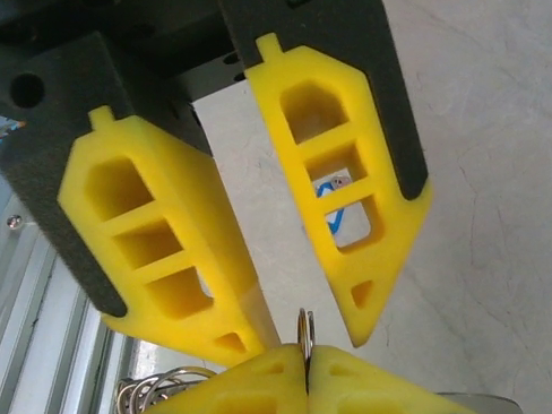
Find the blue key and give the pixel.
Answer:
(336,222)

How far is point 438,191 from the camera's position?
12.91 inches

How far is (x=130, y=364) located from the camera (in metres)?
0.273

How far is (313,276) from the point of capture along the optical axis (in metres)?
0.296

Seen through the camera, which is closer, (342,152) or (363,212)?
(342,152)

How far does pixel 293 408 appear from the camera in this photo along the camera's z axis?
0.067 meters

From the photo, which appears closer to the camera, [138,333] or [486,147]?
[138,333]

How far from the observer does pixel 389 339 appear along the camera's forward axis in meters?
0.270

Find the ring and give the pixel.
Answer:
(305, 327)

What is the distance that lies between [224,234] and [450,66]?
1.227 ft

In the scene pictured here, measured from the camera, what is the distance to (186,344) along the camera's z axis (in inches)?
3.61

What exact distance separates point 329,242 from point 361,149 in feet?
0.062

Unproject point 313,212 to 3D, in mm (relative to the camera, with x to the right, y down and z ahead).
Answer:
(7, 1, 84)

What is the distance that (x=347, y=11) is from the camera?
0.076 meters

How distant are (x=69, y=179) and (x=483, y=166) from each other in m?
0.327

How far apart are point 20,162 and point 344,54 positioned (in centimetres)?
6.0

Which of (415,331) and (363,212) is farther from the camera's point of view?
(363,212)

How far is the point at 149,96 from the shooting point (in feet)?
0.309

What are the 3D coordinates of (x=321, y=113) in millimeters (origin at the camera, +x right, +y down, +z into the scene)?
(9, -19, 90)
